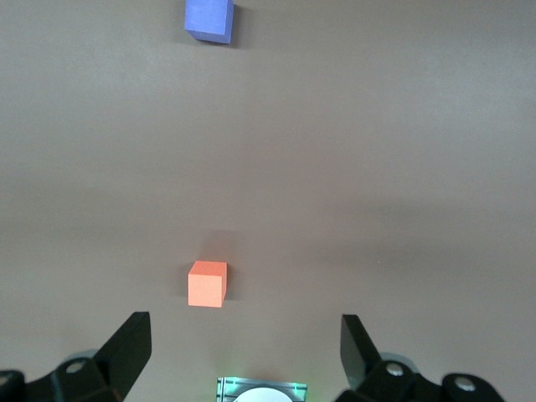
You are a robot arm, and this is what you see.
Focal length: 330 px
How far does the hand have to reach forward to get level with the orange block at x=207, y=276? about 40.2 centimeters
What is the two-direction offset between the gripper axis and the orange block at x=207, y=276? left by 9.7 centimeters / down by 12.0 centimeters
